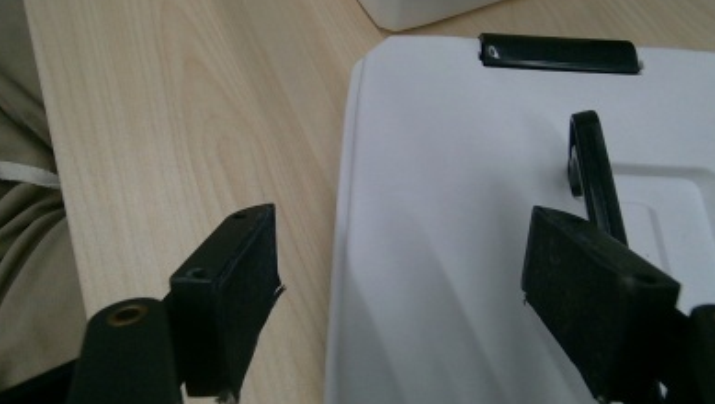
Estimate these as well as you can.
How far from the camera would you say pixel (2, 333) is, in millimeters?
roughly 228 millimeters
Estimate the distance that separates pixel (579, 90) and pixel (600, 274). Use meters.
roughly 0.122 meters
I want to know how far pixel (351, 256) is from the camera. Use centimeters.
roughly 14.0 centimeters
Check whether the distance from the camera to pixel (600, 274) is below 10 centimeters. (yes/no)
yes
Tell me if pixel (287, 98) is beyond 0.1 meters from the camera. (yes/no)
yes
